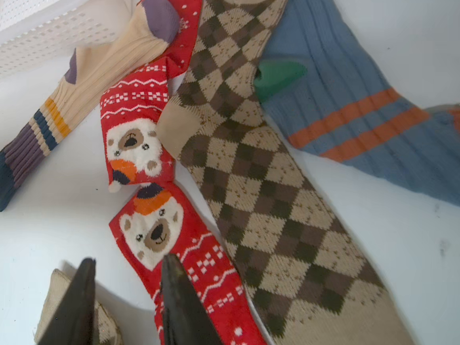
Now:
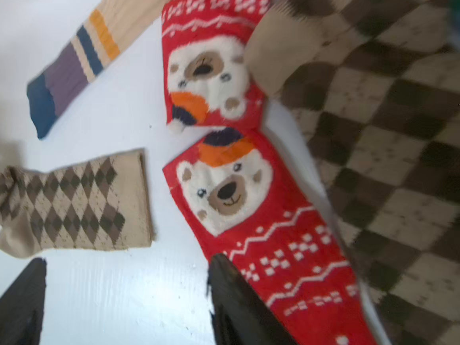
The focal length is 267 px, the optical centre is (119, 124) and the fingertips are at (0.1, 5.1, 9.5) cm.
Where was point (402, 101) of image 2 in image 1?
[243, 157]
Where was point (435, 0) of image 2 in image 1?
[250, 97]
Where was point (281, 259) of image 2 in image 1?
[193, 274]
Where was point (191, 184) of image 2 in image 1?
[131, 231]
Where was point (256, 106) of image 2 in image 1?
[168, 165]
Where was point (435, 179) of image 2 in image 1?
[269, 204]
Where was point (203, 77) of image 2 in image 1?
[131, 147]
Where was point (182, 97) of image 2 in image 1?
[118, 163]
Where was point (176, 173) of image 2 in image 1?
[119, 225]
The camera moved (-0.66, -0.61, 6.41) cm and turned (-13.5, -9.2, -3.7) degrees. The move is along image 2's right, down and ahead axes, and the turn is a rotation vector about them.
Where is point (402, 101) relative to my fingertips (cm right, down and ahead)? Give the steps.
In image 1: (243, 157)
Lens distortion: small
With the camera's turn undone = (243, 157) rotated by (13.5, 9.2, 3.7) degrees = (298, 104)
Disparity in x = 298 - 402 = -104 px
Pixels from centre = 298 - 119 = 179 px
Depth = (focal length * move right - pixels from centre * move ahead) / disparity = (267 * (-0.66) - 179 * 6.41) / (-104) = (-176.22 - 1147.39) / (-104) = -1323.61 / (-104) = 12.7 cm
Right of the camera = (x - centre x) * depth / focal length = (402 - 119) * 12.7 / 267 = 13.5 cm
Down from the camera = (y - centre y) * depth / focal length = (101 - 124) * 12.7 / 267 = -1.1 cm
From the fingertips = (right, down, depth) - fingertips = (13.5, -1.1, 12.7) - (0.1, 5.1, 9.5) = (13.4, -6.2, 3.2) cm
Between the fingers? no
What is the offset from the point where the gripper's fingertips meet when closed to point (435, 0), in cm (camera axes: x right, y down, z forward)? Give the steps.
In image 1: (250, 97)
Lens distortion: small
With the camera's turn undone = (250, 97) rotated by (13.5, 9.2, 3.7) degrees = (322, 36)
Disparity in x = 322 - 435 = -113 px
Pixels from centre = 322 - 119 = 203 px
Depth = (focal length * move right - pixels from centre * move ahead) / disparity = (267 * (-0.66) - 203 * 6.41) / (-113) = (-176.22 - 1301.23) / (-113) = -1477.45 / (-113) = 13.1 cm
Right of the camera: about 15.6 cm
Down from the camera: about -5.7 cm
From the fingertips = (right, down, depth) - fingertips = (15.6, -5.7, 13.1) - (0.1, 5.1, 9.5) = (15.5, -10.8, 3.6) cm
Between the fingers? no
